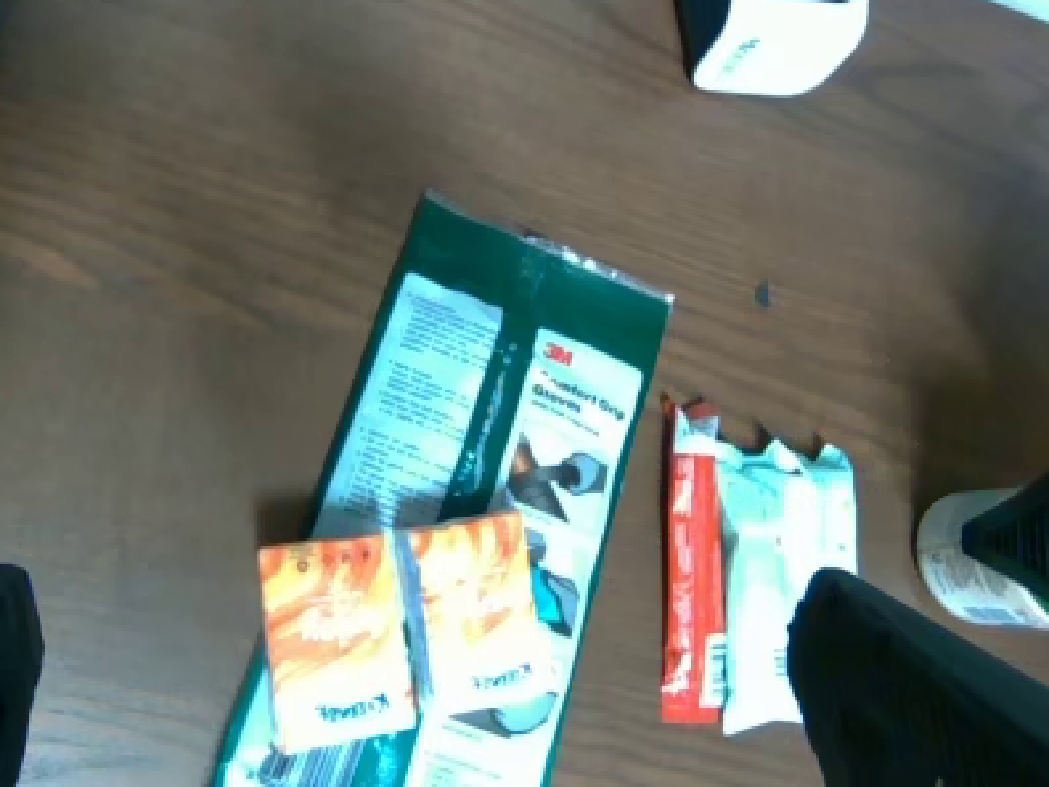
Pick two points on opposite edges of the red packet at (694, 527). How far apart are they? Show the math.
True span ≈ 14.8 cm
Endpoints: (694, 404), (694, 722)
Span in the image = 722 − 404 = 318 px
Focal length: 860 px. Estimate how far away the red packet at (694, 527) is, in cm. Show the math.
Distance from the camera = focal length × true span / span in the image = 860 × 14.8 / 318 = 40.0 cm
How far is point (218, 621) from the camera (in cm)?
35.7
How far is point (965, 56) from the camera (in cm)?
57.1
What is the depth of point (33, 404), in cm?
36.2
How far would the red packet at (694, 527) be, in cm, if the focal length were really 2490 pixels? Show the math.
Distance from the camera = focal length × true span / span in the image = 2490 × 14.8 / 318 = 115.9 cm
